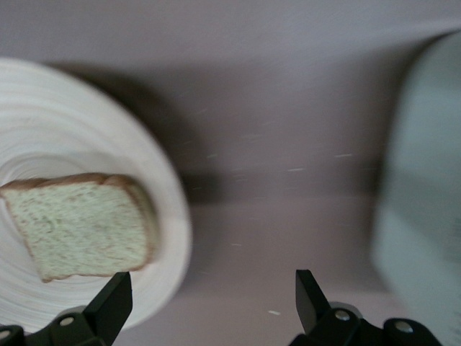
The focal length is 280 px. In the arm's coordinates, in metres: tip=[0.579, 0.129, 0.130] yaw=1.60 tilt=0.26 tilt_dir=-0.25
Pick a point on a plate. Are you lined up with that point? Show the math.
Plate: pixel (63, 129)
Going straight down, the gripper lands at: (229, 184)
Error right in the image ≈ -0.148 m
Error up in the image ≈ 0.063 m
Image right, in the arm's axes = (cos(yaw), sin(yaw)) = (cos(1.60), sin(1.60)) = (-0.029, 1.000)
Image up, in the arm's axes = (-sin(yaw), cos(yaw)) = (-1.000, -0.029)
Move = error right · image right + error up · image up = -0.148 · (-0.029, 1.000) + 0.063 · (-1.000, -0.029) = (-0.059, -0.150) m
Goal = tip + move = (0.579, 0.129) + (-0.059, -0.150) = (0.520, -0.021) m
Length of the move = √((-0.059)² + (-0.150)²) = 0.161 m
Lined up (within 0.02 m)? 0.161 ≥ 0.02, so no
